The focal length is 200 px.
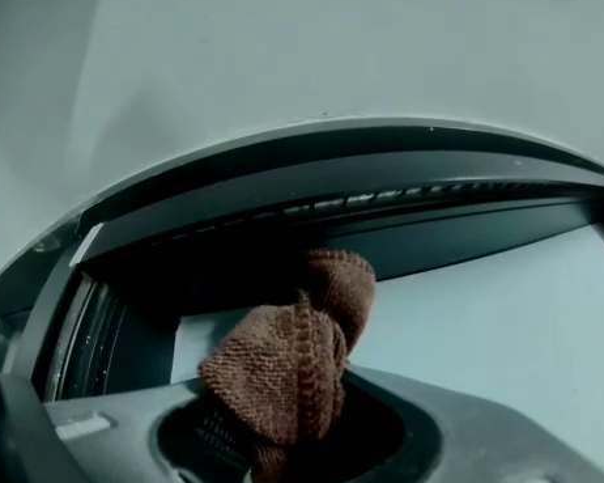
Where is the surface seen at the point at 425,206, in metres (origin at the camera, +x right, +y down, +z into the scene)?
(0.065, -0.020, 0.095)

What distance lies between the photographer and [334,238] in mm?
108

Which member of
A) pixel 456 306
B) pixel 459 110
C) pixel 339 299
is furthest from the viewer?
pixel 459 110

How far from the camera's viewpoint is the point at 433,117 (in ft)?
0.482

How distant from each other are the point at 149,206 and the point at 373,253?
0.138 meters

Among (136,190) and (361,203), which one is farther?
(136,190)

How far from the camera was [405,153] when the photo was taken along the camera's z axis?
98 mm

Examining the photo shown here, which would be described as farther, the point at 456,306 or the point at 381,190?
the point at 456,306

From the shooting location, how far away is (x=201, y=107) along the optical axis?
0.438 ft

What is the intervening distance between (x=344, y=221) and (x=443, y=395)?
0.084 metres

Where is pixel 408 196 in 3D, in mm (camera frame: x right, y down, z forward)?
(54, -23, 93)

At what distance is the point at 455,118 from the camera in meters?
0.148

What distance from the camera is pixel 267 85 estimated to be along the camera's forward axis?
13.2cm

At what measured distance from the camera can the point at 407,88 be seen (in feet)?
0.449

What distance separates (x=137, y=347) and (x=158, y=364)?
0.072ft

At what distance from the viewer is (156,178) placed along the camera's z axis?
123mm

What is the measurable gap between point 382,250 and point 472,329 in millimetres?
93

